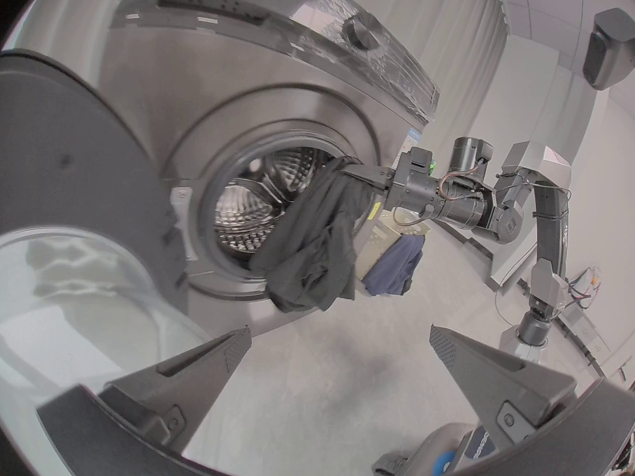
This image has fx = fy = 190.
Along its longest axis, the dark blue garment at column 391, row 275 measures 351 mm.
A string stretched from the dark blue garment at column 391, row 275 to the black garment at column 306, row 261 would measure 635 mm.
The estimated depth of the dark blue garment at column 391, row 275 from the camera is 836 mm.
